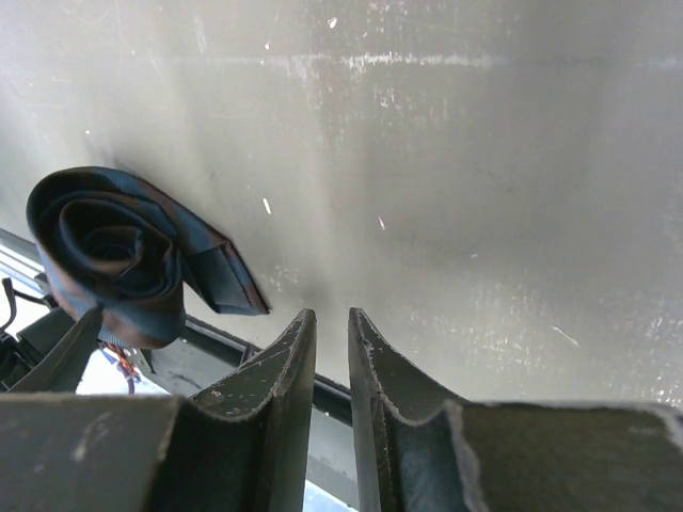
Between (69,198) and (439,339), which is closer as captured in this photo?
(439,339)

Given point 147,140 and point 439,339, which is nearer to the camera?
point 439,339

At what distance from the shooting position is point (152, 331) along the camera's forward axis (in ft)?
0.791

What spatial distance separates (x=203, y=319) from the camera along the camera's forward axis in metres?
0.314

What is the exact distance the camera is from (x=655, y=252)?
0.116 meters

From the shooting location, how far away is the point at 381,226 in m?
0.166

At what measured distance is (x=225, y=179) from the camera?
0.204m

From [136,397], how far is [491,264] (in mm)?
134

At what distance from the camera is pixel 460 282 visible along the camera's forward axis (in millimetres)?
160

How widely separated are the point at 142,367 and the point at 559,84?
0.473 m

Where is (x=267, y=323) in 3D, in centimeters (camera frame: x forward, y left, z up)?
(26.3, 4.6, -4.0)

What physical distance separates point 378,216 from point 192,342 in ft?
0.833

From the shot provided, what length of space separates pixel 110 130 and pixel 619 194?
0.250 metres

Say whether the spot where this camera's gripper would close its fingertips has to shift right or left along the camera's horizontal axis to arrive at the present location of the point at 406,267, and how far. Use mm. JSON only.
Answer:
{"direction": "right", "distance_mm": 30}

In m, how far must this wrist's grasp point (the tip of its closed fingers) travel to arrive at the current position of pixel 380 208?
0.046

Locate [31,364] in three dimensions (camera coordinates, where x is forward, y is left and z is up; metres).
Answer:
(0.411, 0.308, -0.104)

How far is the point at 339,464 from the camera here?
31.1 cm

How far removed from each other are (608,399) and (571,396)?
0.042ft

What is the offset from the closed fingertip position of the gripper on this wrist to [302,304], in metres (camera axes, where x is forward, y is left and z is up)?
(0.079, 0.017, -0.004)

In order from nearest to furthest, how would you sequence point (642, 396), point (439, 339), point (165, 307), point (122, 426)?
point (122, 426)
point (642, 396)
point (439, 339)
point (165, 307)

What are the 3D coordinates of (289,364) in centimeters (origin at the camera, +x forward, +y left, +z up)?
(9.3, 1.2, -2.3)

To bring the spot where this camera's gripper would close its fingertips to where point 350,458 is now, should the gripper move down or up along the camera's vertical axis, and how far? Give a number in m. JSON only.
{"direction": "down", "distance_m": 0.121}

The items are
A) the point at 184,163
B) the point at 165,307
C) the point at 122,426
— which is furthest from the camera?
the point at 165,307

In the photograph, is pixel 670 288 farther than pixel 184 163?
No

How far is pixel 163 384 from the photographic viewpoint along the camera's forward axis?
448 millimetres

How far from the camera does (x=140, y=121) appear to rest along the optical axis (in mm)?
217

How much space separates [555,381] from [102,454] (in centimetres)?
16.8
